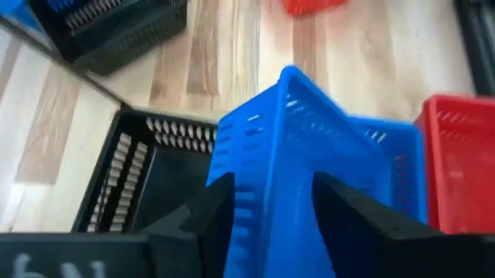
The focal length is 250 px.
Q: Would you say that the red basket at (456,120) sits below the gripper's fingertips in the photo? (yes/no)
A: No.
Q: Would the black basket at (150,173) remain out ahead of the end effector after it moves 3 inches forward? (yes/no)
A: Yes.
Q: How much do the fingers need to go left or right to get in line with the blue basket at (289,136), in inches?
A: Looks like 0.5 inches right.
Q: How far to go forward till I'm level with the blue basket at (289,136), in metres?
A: 0.045 metres more.
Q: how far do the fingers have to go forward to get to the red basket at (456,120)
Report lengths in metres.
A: Approx. 0.101 metres.
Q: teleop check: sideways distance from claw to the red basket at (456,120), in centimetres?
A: From here, 16.0 centimetres right.
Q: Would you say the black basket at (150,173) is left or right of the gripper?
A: I'd say left.
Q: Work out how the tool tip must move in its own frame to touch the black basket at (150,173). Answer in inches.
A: The gripper should go 4.1 inches left, 2.2 inches down and 4.4 inches forward.
